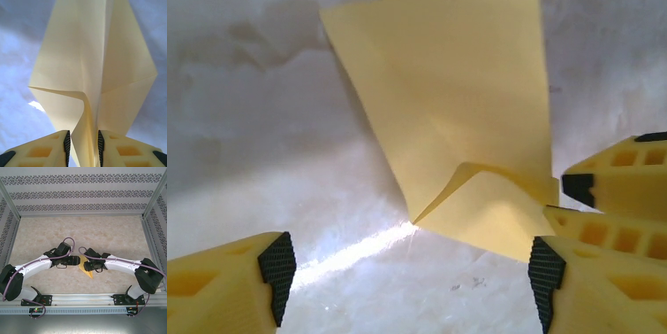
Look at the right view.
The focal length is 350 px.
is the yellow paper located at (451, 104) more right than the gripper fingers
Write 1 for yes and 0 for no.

1

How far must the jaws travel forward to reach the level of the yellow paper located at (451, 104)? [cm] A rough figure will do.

9 cm

